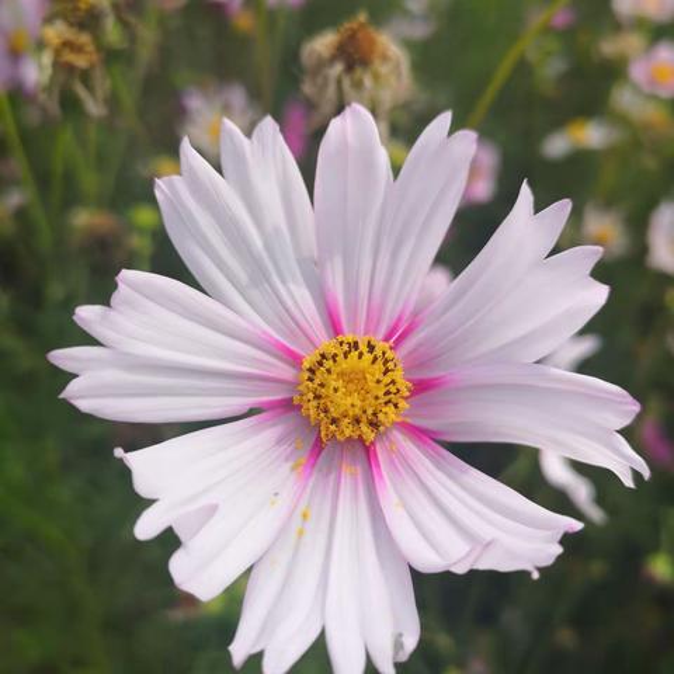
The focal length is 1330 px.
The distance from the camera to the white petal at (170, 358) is 16 cm.
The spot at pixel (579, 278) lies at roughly 16 cm from the camera.
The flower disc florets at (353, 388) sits 17 cm from the camera.
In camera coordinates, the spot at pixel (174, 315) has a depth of 16 cm.
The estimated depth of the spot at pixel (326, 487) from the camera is 17 cm.
